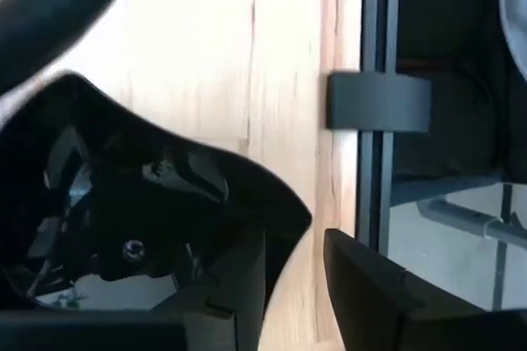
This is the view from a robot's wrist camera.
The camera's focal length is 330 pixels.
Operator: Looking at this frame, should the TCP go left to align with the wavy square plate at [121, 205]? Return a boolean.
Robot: true
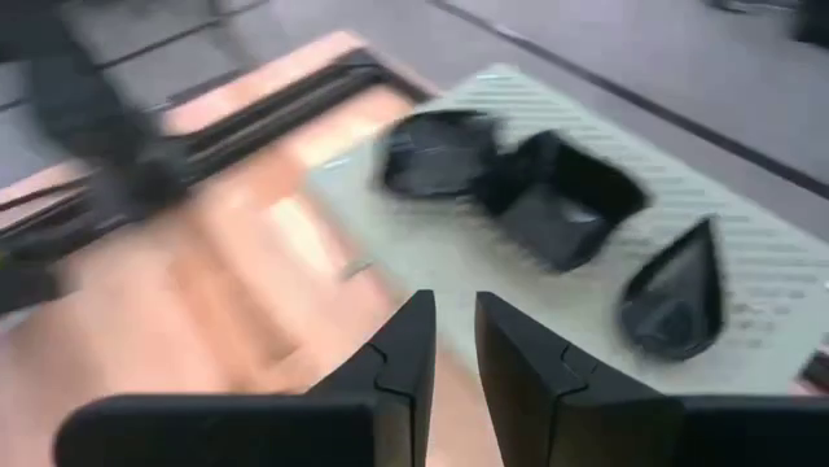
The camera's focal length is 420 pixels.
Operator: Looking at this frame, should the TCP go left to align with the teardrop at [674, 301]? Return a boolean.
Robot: false
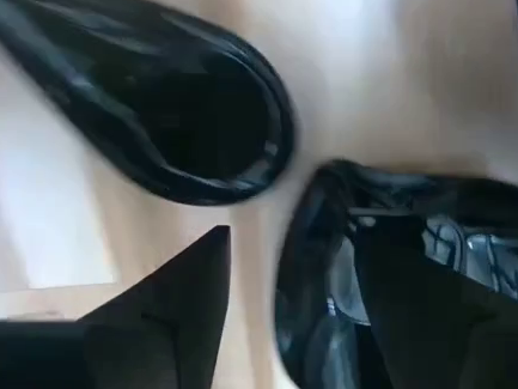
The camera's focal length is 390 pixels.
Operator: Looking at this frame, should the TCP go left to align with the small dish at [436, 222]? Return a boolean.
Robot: false
